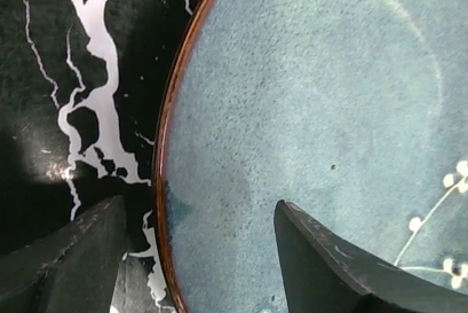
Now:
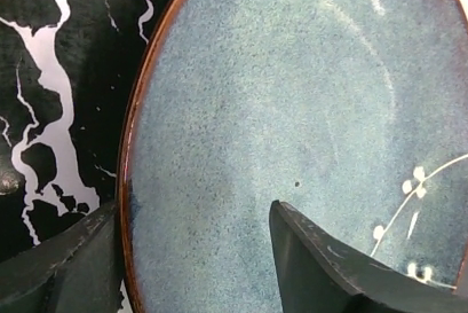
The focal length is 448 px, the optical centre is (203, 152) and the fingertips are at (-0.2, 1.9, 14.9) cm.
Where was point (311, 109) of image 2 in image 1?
[353, 93]
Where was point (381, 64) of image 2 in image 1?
[429, 52]
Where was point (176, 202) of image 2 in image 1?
[211, 172]
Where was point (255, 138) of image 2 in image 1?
[294, 117]
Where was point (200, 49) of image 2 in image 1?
[244, 24]
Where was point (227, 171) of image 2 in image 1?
[263, 147]
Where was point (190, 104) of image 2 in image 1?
[230, 78]
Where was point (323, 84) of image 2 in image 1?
[366, 68]
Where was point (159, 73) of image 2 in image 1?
[202, 44]
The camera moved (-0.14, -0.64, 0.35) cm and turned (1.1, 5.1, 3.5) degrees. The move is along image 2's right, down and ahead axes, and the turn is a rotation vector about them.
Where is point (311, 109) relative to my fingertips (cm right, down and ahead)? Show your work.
Same point in image 1: (353, 93)
Lens distortion: small
Corrected for the turn = (353, 93) rotated by (-1.1, -5.1, -3.5) degrees = (306, 95)
Shift in y = 95 − 109 = -14 px
Pixels from centre = 95 − 152 = -57 px
Depth = (focal length × move down − pixels from centre × move ahead) / shift = (448 × (-0.64) − (-57) × 0.35) / (-14) = (-286.72 − (-19.95)) / (-14) = -266.77 / (-14) = 19.1 cm
Right of the camera = (x − centre x) × depth / focal length = (311 − 203) × 19.1 / 448 = 4.6 cm
Down from the camera = (y − centre y) × depth / focal length = (109 − 152) × 19.1 / 448 = -1.8 cm
From the fingertips = (right, down, depth) − fingertips = (4.6, -1.8, 19.1) − (-0.2, 1.9, 14.9) = (4.8, -3.7, 4.2) cm
Is that point where the fingertips would close? no
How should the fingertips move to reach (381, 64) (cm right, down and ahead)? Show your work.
Same point in image 1: (429, 52)
Lens distortion: small, but there's too little parallax to triangulate reliably
Depth by eye ≈ 20.9 cm
Right of the camera = (x − centre x) × depth / focal length = (381 − 203) × 20.9 / 448 = 8.3 cm
Down from the camera = (y − centre y) × depth / focal length = (64 − 152) × 20.9 / 448 = -4.1 cm
From the fingertips = (right, down, depth) − fingertips = (8.3, -4.1, 20.9) − (-0.2, 1.9, 14.9) = (8.5, -6.0, 6.0) cm
Is that point where the fingertips would close? no
